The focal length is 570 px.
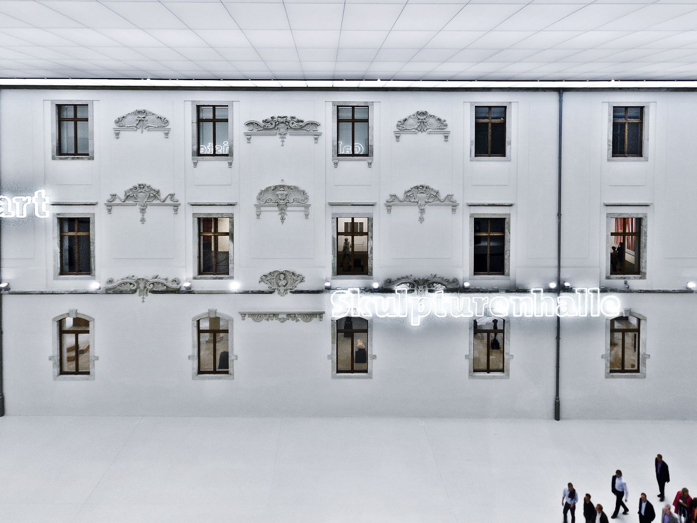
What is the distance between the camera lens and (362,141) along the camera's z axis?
16522 mm

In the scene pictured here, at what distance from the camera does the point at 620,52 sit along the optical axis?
1194cm

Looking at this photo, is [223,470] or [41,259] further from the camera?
[41,259]

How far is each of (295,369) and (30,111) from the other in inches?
402

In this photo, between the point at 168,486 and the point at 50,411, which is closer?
the point at 168,486

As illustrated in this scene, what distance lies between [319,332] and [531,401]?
6392mm

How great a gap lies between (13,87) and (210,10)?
31.6 ft

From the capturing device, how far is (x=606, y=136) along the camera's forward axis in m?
15.7

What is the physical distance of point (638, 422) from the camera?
15840mm

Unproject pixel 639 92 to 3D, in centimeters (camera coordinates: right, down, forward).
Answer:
(811, -471, 1557)

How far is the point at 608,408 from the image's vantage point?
16013 millimetres

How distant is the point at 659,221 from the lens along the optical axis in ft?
51.2

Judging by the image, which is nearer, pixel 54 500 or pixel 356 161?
pixel 54 500

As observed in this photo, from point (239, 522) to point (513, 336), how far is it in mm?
8855

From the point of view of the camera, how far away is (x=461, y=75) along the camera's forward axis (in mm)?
14462

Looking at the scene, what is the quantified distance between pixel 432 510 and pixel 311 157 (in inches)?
376

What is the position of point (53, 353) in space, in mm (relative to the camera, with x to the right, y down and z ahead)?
(-8330, 2605, 16709)

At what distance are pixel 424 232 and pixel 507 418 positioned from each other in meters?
5.87

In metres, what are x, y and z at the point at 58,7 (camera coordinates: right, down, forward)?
(-4.71, -4.14, 9.64)

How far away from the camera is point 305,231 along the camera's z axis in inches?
636

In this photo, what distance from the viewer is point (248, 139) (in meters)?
16.1
